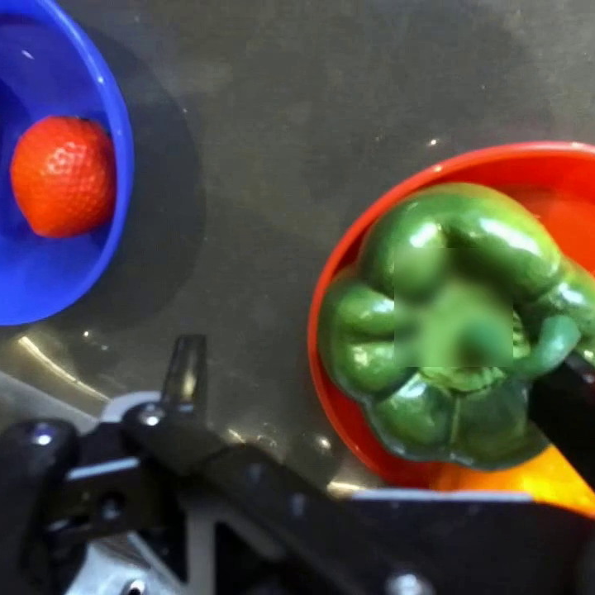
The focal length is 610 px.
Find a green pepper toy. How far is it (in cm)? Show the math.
Location: (463, 307)
Endpoints: (369, 423), (555, 242)
Span in the image = √((555 - 369)² + (423 - 242)²) = 260 px
Real span ≈ 6.9 cm
Distance from the camera = focal length × real span / span in the image = 610 × 6.9 / 260 = 16.2 cm
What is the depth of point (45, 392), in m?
0.32
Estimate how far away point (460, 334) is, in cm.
16.0
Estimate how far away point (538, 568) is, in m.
0.08
